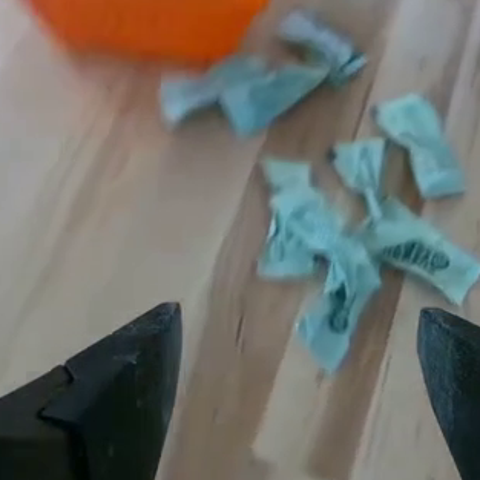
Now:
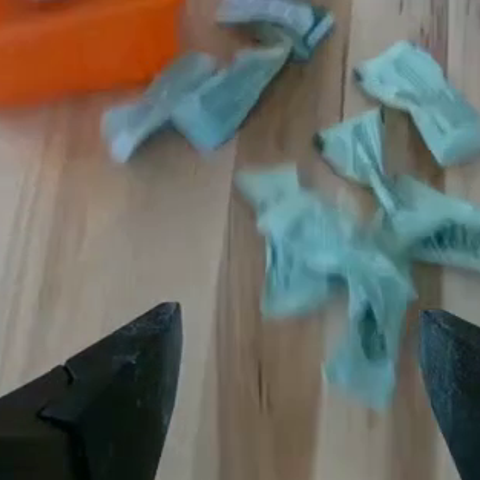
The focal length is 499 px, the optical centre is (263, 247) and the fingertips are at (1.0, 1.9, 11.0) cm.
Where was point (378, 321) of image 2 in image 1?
[347, 300]
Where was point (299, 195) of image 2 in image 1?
[308, 188]
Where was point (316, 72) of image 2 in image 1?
[343, 98]
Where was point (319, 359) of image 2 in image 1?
[292, 320]
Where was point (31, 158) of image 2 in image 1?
[93, 98]
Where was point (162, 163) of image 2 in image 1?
[203, 132]
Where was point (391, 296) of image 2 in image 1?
[362, 284]
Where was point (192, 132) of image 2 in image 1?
[234, 115]
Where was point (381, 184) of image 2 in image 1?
[373, 197]
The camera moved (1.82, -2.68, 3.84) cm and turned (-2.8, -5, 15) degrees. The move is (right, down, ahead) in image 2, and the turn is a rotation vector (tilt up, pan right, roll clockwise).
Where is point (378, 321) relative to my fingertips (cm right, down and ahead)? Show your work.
Same point in image 1: (347, 300)
Lens distortion: small
Corrected for the turn = (347, 300) rotated by (2.8, 5, -15) degrees = (400, 247)
Disparity in y = 247 - 321 = -74 px
Pixels from centre = 247 - 247 = 0 px
Depth = (focal length × move down - pixels from centre × move ahead) / disparity = (499 × (-2.68) - 0 × 3.84) / (-74) = (-1337.32 - 0) / (-74) = -1337.32 / (-74) = 18.1 cm
Right of the camera = (x - centre x) × depth / focal length = (378 - 263) × 18.1 / 499 = 4.2 cm
Down from the camera = (y - centre y) × depth / focal length = (321 - 247) × 18.1 / 499 = 2.7 cm
Offset = (right, down, depth) - fingertips = (4.2, 2.7, 18.1) - (1.0, 1.9, 11.0) = (3.2, 0.8, 7.1) cm
Between the fingers? no
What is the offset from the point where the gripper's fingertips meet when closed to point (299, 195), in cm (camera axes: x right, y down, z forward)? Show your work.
Same point in image 1: (308, 188)
Lens distortion: small
Corrected for the turn = (308, 188) rotated by (2.8, 5, -15) degrees = (332, 147)
Disparity in y = 147 - 195 = -48 px
Pixels from centre = 147 - 247 = -100 px
Depth = (focal length × move down - pixels from centre × move ahead) / disparity = (499 × (-2.68) - (-100) × 3.84) / (-48) = (-1337.32 - (-384)) / (-48) = -953.32 / (-48) = 19.9 cm
Right of the camera = (x - centre x) × depth / focal length = (299 - 263) × 19.9 / 499 = 1.4 cm
Down from the camera = (y - centre y) × depth / focal length = (195 - 247) × 19.9 / 499 = -2.1 cm
Offset = (right, down, depth) - fingertips = (1.4, -2.1, 19.9) - (1.0, 1.9, 11.0) = (0.4, -4.0, 8.9) cm
Between the fingers? no
